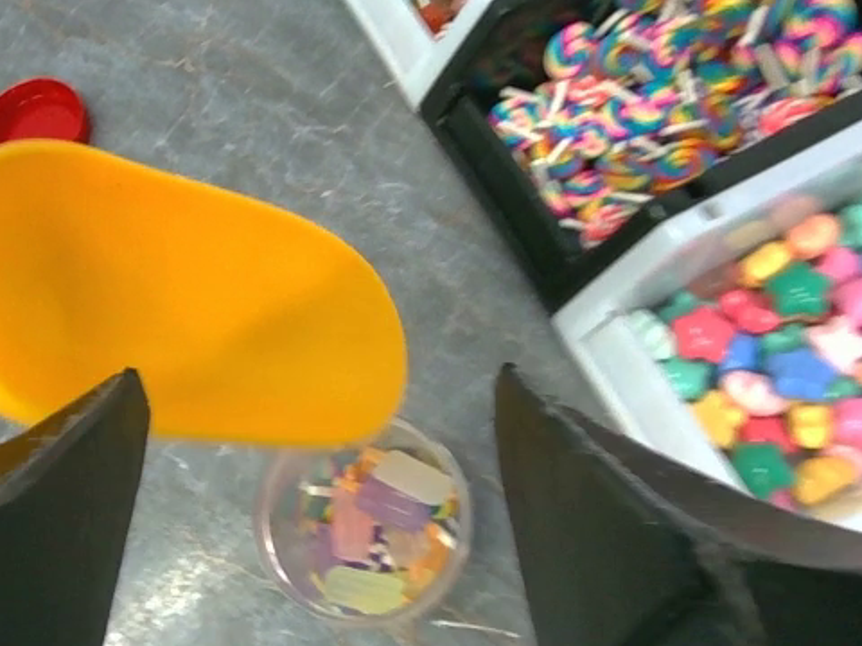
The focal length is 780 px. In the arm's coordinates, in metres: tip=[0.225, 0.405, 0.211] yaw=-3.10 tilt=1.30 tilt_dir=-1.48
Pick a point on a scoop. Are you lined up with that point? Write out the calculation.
Scoop: pixel (79, 266)
Going straight down, the gripper lands at: (347, 434)
Offset right in the image ≈ -0.047 m
Offset up in the image ≈ 0.025 m
Image right, in the arm's axes = (cos(yaw), sin(yaw)) = (cos(-3.10), sin(-3.10)) = (-0.999, -0.042)
Image up, in the arm's axes = (-sin(yaw), cos(yaw)) = (0.042, -0.999)
Move = offset right × image right + offset up × image up = -0.047 × (-0.999, -0.042) + 0.025 × (0.042, -0.999) = (0.048, -0.023) m
New position = tip + move = (0.225, 0.405) + (0.048, -0.023) = (0.273, 0.382) m
Length of the move = √(0.048² + (-0.023)²) = 0.053 m
Lined up (within 0.02 m)? 0.053 ≥ 0.02, so no
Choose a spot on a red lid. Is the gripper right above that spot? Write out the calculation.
Red lid: pixel (36, 110)
Going straight down, the gripper lands at: (347, 434)
Offset right in the image ≈ -0.200 m
Offset up in the image ≈ 0.232 m
Image right, in the arm's axes = (cos(yaw), sin(yaw)) = (cos(-3.10), sin(-3.10)) = (-0.999, -0.042)
Image up, in the arm's axes = (-sin(yaw), cos(yaw)) = (0.042, -0.999)
Move = offset right × image right + offset up × image up = -0.200 × (-0.999, -0.042) + 0.232 × (0.042, -0.999) = (0.210, -0.223) m
New position = tip + move = (0.225, 0.405) + (0.210, -0.223) = (0.435, 0.182) m
Length of the move = √(0.210² + (-0.223)²) = 0.306 m
Lined up (within 0.02 m)? 0.306 ≥ 0.02, so no
